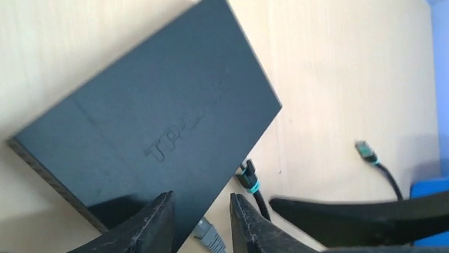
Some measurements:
the switch @ column 158, row 123 offset from gripper (L/R) ... 0.9 inches to the left
fingertip approach offset of the switch @ column 158, row 123 ... 1.6 inches
